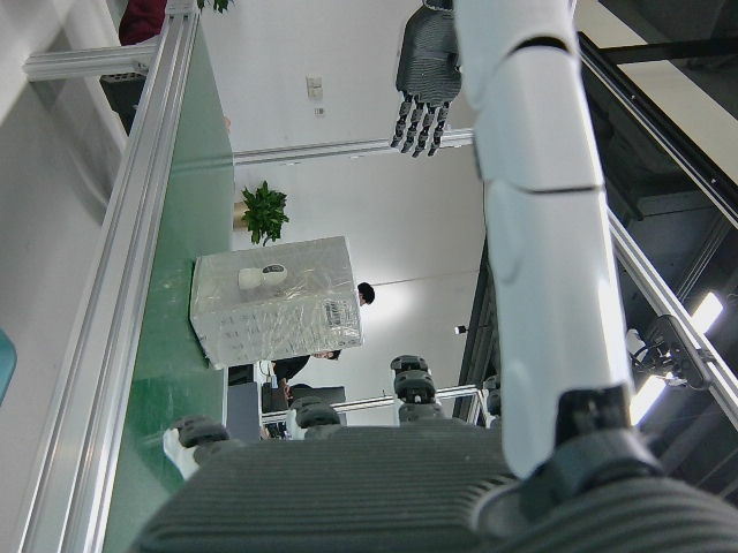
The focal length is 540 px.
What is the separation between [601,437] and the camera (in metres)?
0.18

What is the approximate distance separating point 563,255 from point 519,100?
0.07 metres

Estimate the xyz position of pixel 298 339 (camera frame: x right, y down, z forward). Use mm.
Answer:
(-88, 72, 652)

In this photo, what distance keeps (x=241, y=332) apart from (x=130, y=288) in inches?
6.76

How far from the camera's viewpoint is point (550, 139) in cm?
20.9

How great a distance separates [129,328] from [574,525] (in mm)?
416

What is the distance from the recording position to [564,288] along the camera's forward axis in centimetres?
19.7

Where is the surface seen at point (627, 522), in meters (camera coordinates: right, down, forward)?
(0.070, 0.066, 0.145)

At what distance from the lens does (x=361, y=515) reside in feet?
0.53

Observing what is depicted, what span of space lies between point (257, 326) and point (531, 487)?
0.49 meters

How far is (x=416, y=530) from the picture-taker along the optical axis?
0.521ft

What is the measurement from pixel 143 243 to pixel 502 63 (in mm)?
422

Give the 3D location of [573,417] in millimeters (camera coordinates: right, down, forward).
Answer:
(72, 48, 189)

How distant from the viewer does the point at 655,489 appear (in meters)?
0.15

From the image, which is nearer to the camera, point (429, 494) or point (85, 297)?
point (429, 494)

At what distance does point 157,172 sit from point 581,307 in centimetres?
55.2

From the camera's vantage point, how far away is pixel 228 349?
0.67 meters

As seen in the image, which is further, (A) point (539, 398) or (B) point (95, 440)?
(B) point (95, 440)

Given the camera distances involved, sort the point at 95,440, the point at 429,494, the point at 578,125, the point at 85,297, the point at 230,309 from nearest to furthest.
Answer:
the point at 429,494
the point at 578,125
the point at 95,440
the point at 85,297
the point at 230,309

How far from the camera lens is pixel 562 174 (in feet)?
0.67

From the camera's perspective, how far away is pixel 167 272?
0.60 metres

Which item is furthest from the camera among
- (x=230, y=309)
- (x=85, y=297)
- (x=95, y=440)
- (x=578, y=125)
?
(x=230, y=309)

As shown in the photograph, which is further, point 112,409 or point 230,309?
point 230,309
